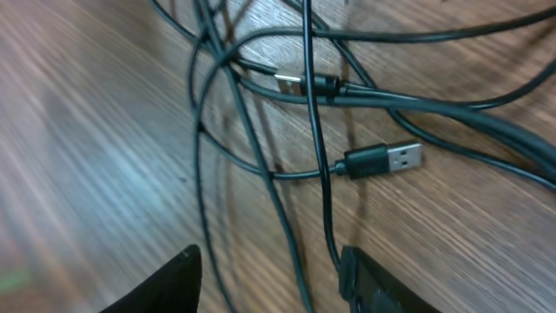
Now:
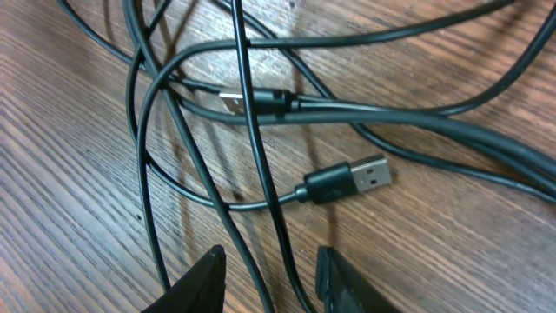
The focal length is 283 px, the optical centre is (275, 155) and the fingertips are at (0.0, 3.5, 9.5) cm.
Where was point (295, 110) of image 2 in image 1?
[343, 95]
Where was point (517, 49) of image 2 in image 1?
[544, 60]
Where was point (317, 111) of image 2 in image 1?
[362, 97]
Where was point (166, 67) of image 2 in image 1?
[229, 48]
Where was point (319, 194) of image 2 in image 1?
[356, 170]
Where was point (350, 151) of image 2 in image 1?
[385, 135]
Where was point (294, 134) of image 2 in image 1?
[335, 116]
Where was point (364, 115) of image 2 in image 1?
[405, 103]
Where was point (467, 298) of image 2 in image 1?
[476, 271]
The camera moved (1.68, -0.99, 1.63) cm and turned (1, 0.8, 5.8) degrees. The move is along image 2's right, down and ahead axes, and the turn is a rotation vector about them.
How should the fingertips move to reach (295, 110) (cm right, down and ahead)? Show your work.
Match in image 1: (343, 95)
Lens distortion: small
Corrected for the turn = (343, 95) rotated by (-1, -0.8, -5.8) degrees = (332, 94)
Shift in x = 332 - 295 = 37 px
Pixels from centre = 332 - 275 = 57 px
Depth = (focal length * move right - pixels from centre * move ahead) / shift = (283 * 1.68 - 57 * 1.63) / 37 = (475.44 - 92.91) / 37 = 382.53 / 37 = 10.3 cm
Right of the camera = (x - centre x) * depth / focal length = (295 - 275) * 10.3 / 283 = 0.7 cm
Down from the camera = (y - centre y) * depth / focal length = (110 - 155) * 10.3 / 283 = -1.6 cm
From the fingertips = (right, down, depth) - fingertips = (0.7, -1.6, 10.3) - (0.0, 3.5, 9.5) = (0.7, -5.1, 0.8) cm
Would closing now pinch that exact spot? no
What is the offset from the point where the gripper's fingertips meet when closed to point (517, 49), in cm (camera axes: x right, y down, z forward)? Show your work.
Match in image 1: (544, 60)
Lens distortion: small
Corrected for the turn = (544, 60) rotated by (-1, -0.8, -5.8) degrees = (524, 41)
Shift in y = 41 - 49 = -8 px, too small to triangulate
Estimated depth ≈ 9.3 cm
Right of the camera ≈ 8.1 cm
Down from the camera ≈ -3.5 cm
From the fingertips = (right, down, depth) - fingertips = (8.1, -3.5, 9.3) - (0.0, 3.5, 9.5) = (8.1, -7.0, -0.2) cm
Would closing now pinch that exact spot? no
